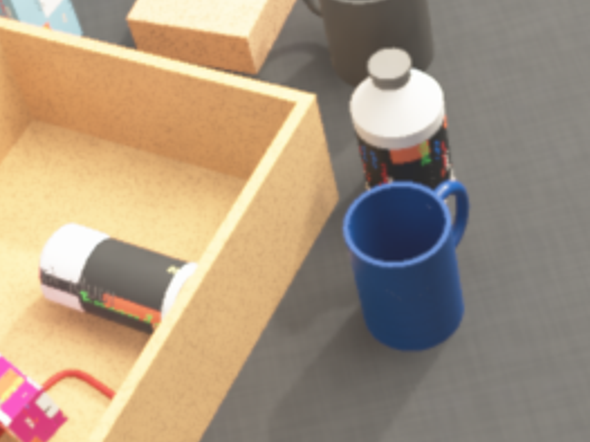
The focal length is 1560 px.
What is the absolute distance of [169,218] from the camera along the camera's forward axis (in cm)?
125.2

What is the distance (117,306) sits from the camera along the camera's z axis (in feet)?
3.77

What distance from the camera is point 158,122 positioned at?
1.26 m

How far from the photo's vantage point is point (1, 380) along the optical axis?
109.7 cm

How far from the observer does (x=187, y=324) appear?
1.06 meters

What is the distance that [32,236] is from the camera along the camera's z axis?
4.147 feet

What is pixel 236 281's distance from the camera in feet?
3.64

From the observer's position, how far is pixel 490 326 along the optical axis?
1145 millimetres

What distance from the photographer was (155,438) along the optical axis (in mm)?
1061
